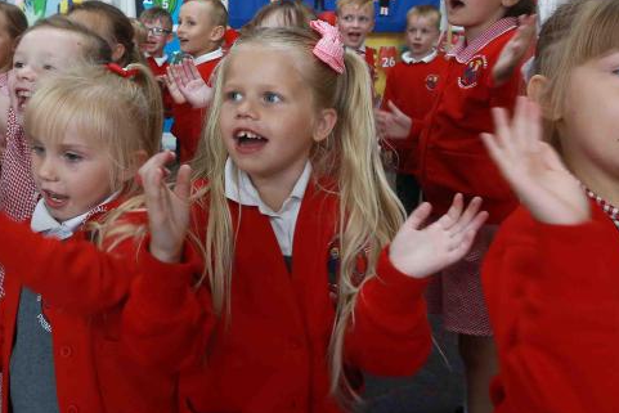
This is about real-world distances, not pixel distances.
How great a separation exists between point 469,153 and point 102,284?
113 centimetres

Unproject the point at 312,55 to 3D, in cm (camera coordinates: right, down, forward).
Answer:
(0, -30, 123)

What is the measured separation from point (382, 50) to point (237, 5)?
106 centimetres

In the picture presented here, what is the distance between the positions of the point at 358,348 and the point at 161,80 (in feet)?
5.97

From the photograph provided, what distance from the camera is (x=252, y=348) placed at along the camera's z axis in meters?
1.10

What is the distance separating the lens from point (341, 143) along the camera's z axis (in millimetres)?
1297

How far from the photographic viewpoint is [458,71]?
5.94ft

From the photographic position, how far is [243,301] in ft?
3.63

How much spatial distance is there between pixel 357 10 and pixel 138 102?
2.49 metres

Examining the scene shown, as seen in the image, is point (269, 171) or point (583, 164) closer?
point (583, 164)

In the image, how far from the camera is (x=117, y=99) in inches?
46.8

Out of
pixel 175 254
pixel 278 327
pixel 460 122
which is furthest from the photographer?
pixel 460 122

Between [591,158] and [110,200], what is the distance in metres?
0.81

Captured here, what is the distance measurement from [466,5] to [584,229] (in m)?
1.33

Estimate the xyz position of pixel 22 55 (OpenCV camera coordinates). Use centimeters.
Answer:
(-80, -42, 163)

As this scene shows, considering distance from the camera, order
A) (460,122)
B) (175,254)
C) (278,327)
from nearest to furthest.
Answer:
1. (175,254)
2. (278,327)
3. (460,122)

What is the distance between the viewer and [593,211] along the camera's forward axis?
0.80m

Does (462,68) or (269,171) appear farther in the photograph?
(462,68)

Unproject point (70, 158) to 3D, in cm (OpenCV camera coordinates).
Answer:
(-45, -9, 114)

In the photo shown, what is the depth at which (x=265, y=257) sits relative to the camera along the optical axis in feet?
3.60

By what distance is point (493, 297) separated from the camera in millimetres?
840

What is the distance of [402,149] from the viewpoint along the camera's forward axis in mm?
2298

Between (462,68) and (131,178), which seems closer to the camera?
(131,178)
